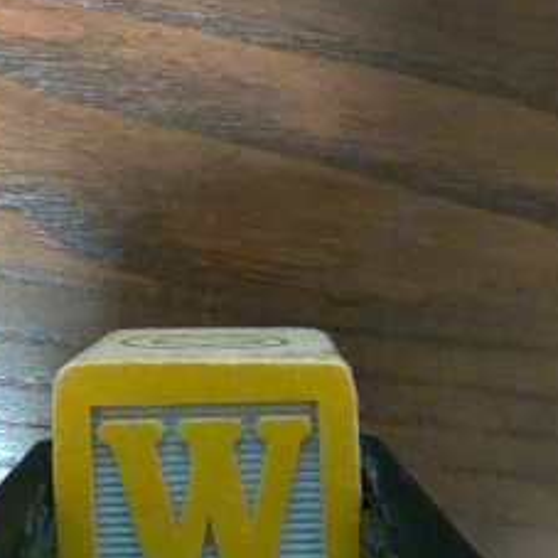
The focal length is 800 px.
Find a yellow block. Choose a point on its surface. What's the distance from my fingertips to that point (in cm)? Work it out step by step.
Where the fingertips would meet: at (192, 508), depth ≈ 9.5 cm
Yellow block: at (205, 414), depth ≈ 7.6 cm
Ahead = object depth - fingertip depth = 7.6 - 9.5 = -1.9 cm
Right of the fingertips ≈ 0.1 cm
Down from the fingertips ≈ -1.6 cm
Straight-line distance = √(ahead² + right² + down²) = √((-1.9)² + 0.1² + (-1.6)²) = 2.5 cm
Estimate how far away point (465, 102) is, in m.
0.11
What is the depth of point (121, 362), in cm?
7.8
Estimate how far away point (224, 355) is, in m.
0.08
